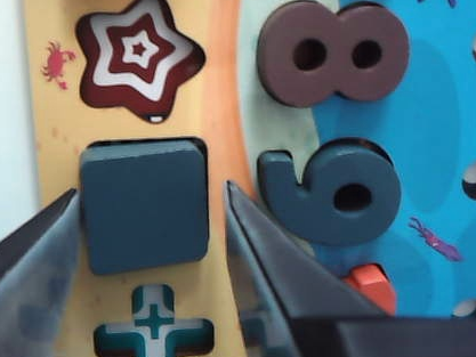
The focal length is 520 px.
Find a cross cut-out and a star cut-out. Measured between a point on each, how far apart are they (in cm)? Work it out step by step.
Cross cut-out: pixel (150, 329), depth ≈ 15.4 cm
Star cut-out: pixel (140, 57), depth ≈ 14.2 cm
Difference in the image plane ≈ 7.9 cm
Depth difference = 15.4 - 14.2 = 1.2 cm
Total distance = sqrt(difference in the image plane^2 + depth difference^2) = sqrt(7.9^2 + 1.2^2) = 8.0 cm
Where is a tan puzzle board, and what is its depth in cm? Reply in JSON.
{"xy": [56, 120], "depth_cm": 14.1}
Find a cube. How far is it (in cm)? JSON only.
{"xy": [145, 204], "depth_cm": 12.3}
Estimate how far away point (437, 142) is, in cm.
15.0
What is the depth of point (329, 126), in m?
0.15
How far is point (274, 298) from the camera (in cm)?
6.6
